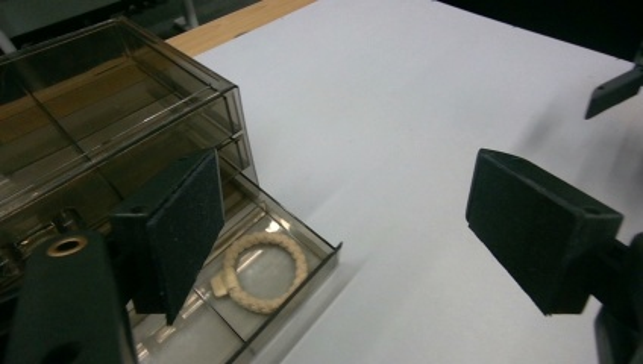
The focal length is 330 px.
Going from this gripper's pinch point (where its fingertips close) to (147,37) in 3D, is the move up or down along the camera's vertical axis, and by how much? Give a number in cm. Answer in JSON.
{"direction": "up", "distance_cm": 9.7}

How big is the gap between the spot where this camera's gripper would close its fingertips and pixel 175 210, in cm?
5.7

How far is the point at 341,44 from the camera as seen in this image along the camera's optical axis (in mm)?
418

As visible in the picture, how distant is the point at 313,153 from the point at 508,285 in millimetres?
181

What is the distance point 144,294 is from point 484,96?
14.63 inches

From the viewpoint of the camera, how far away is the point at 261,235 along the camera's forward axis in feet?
0.772

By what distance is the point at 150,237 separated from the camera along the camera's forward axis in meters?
0.067

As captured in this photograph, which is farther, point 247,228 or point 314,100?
point 314,100

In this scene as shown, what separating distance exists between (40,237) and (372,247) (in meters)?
0.188

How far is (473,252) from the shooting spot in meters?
0.236

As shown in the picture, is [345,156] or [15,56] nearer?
[15,56]

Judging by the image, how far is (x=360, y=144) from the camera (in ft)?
1.001

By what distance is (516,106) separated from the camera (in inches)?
13.43

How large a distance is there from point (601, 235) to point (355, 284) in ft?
0.549

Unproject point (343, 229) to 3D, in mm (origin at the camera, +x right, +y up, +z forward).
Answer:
(16, -36, 248)

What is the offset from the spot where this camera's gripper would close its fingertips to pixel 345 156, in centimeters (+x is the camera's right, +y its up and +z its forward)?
(1.1, 2.4, 18.3)

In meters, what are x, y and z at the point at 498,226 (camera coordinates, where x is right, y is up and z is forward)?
(0.049, -0.012, 0.091)

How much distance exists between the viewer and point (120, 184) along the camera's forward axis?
16.1cm

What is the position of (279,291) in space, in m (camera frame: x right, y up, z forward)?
(-0.027, -0.072, 0.214)

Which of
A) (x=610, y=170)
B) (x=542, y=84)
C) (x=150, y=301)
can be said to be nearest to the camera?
(x=150, y=301)

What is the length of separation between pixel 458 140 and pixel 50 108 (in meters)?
0.325

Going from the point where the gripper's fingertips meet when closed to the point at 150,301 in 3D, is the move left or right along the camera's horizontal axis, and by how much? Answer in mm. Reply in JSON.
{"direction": "left", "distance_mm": 47}

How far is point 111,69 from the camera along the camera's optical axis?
236 mm

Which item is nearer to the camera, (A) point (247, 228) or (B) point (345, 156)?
(A) point (247, 228)

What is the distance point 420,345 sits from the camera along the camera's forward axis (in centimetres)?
19.7

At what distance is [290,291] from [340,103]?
0.205 metres

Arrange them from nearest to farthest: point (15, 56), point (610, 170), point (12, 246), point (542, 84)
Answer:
point (12, 246), point (15, 56), point (610, 170), point (542, 84)
